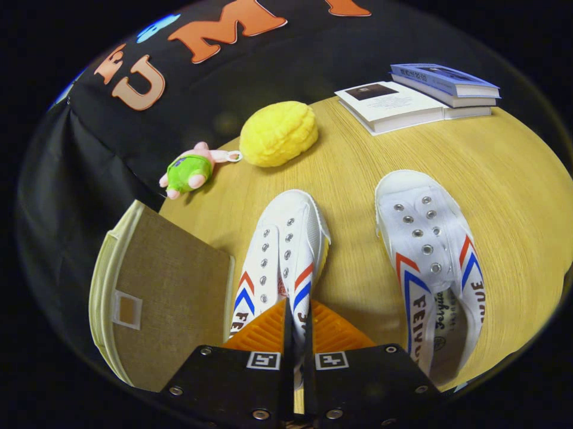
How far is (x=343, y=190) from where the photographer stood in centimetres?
26.8

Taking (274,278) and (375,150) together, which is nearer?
(274,278)

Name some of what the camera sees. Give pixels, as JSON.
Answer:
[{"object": "desk", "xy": [509, 179]}]

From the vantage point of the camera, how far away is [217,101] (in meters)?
0.586

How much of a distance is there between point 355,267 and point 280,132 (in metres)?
0.261

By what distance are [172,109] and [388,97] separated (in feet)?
2.537

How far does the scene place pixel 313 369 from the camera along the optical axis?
0.176 ft

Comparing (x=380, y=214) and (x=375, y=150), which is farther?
(x=375, y=150)

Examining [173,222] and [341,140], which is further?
[173,222]

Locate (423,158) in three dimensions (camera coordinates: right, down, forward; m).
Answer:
(0.198, -0.099, 0.226)

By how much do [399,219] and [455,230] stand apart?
54 mm

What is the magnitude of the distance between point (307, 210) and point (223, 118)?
0.693 meters

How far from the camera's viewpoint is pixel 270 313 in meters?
0.116

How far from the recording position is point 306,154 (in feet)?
1.204

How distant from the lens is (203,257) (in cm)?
23.4

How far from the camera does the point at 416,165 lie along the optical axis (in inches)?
8.92

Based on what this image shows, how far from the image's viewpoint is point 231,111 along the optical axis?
2.055 feet

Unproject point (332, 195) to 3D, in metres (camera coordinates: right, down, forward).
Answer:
(0.066, -0.032, 0.274)
